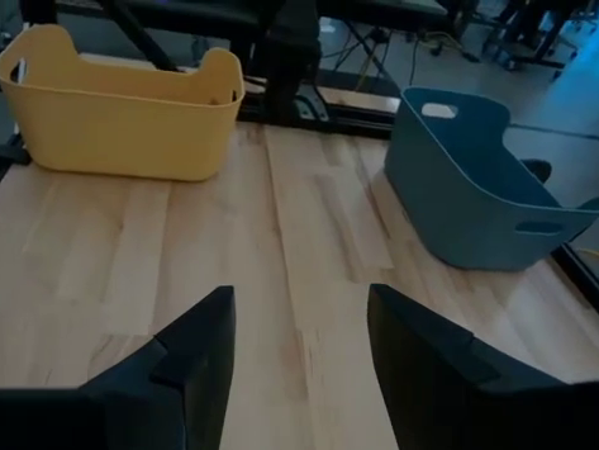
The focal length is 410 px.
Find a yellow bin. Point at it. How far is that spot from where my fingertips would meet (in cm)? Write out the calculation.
Where the fingertips would meet: pixel (293, 300), depth ≈ 10.9 cm
Yellow bin: pixel (113, 119), depth ≈ 45.4 cm
Forward = object depth - fingertip depth = 45.4 - 10.9 = 34.5 cm
Right of the fingertips ≈ -16.5 cm
Down from the fingertips ≈ -14.0 cm
Distance = √(forward² + right² + down²) = √(34.5² + (-16.5)² + (-14.0)²) = 40.7 cm
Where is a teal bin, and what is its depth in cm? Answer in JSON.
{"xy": [490, 221], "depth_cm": 44.4}
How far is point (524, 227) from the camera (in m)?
0.452
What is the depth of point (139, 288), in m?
0.408
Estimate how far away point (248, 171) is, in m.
0.584
